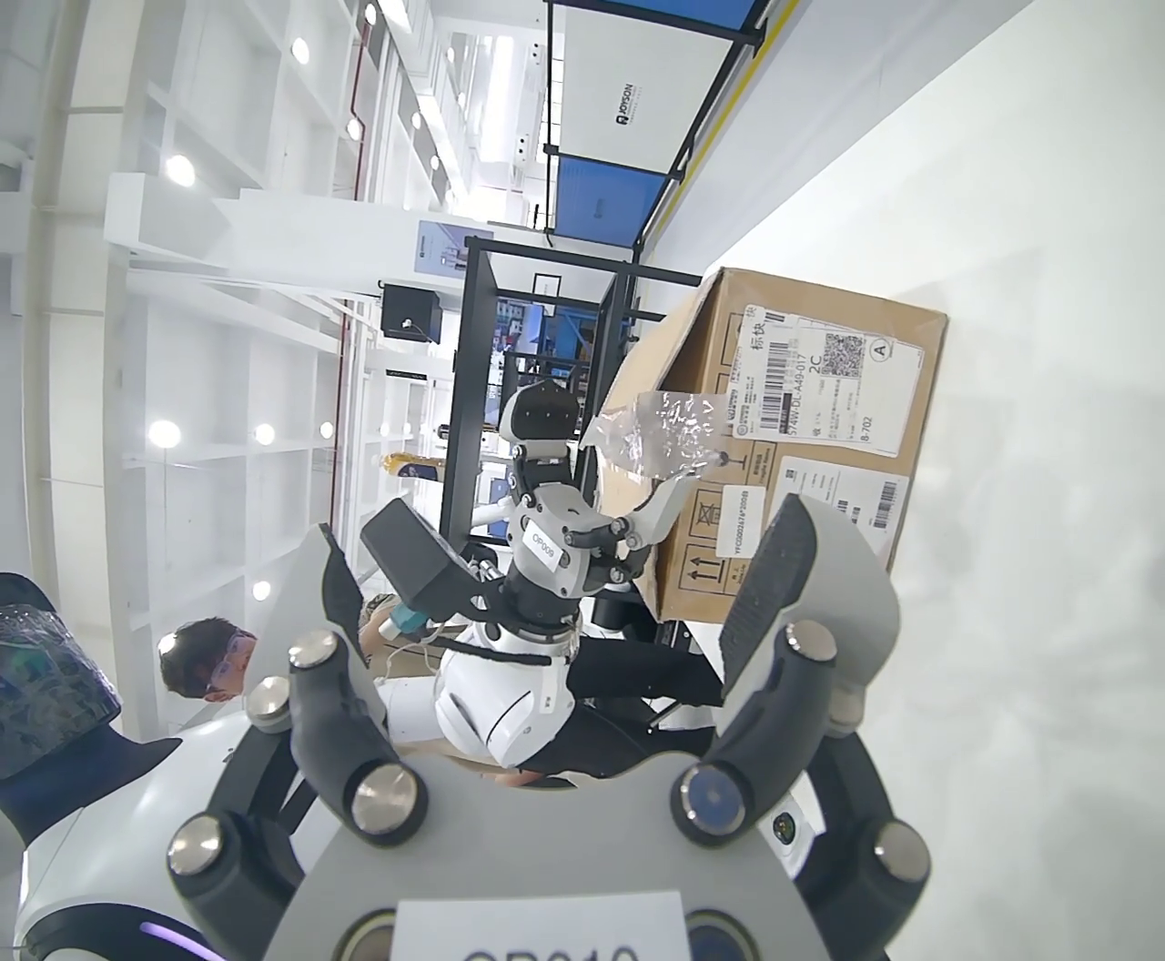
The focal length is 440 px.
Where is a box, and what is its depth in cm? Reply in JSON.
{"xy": [831, 381], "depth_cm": 29.3}
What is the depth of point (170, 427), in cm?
343.8
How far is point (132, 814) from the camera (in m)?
0.34
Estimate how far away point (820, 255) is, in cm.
43.2
